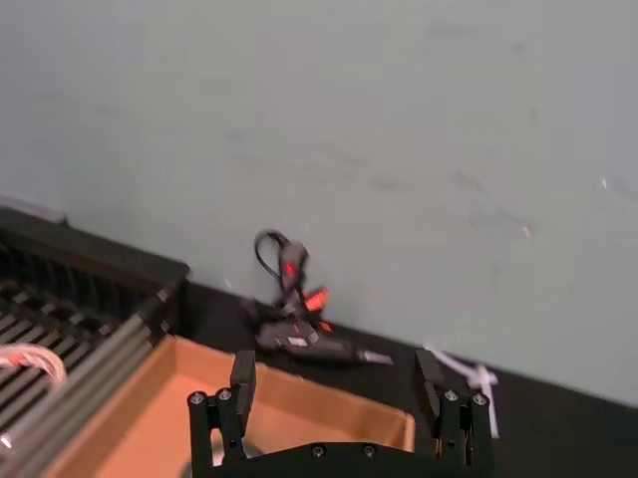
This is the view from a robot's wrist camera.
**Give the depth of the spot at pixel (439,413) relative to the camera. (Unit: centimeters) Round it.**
15 cm

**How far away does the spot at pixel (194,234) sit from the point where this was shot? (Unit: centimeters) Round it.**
42 cm

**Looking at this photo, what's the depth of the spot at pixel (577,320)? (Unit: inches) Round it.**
13 in

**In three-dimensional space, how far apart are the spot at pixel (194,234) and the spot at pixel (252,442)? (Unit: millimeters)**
219 mm

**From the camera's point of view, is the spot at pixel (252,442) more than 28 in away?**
No

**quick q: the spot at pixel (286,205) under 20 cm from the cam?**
No

